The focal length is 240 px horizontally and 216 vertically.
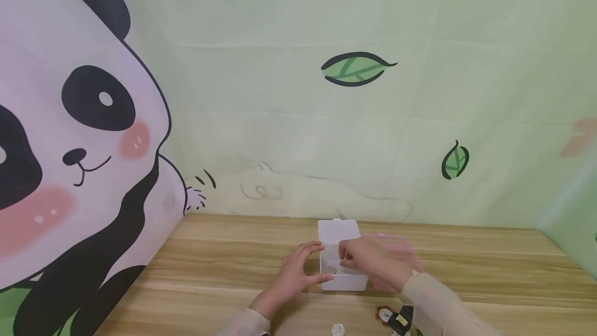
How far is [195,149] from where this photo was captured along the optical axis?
0.59m

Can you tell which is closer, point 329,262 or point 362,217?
point 329,262

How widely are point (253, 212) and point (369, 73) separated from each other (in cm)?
50.0

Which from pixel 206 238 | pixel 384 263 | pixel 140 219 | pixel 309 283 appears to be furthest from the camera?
pixel 206 238

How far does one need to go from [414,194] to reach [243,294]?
48.5 cm

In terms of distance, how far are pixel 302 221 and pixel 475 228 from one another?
0.48m

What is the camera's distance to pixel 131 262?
1.652 ft

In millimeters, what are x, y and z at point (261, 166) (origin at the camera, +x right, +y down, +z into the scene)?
(-102, -4, 608)

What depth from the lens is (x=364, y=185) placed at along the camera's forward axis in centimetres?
62.7

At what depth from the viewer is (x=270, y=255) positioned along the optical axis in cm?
58.9

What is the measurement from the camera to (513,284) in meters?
0.51

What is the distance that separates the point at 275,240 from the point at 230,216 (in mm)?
170

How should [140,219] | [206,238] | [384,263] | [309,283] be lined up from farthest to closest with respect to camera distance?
[206,238]
[140,219]
[309,283]
[384,263]

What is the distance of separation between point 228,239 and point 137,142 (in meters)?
0.34

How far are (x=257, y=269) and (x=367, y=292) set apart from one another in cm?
24.5

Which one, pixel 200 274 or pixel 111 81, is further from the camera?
pixel 200 274

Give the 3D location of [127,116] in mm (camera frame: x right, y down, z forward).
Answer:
(-327, -106, 451)

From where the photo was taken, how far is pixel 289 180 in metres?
0.63

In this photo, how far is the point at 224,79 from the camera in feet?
1.56

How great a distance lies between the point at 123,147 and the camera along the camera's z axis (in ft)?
1.47

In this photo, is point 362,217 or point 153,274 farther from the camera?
point 362,217

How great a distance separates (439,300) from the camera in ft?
1.11

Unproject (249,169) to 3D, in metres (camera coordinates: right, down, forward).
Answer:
(-0.135, 0.005, 0.615)
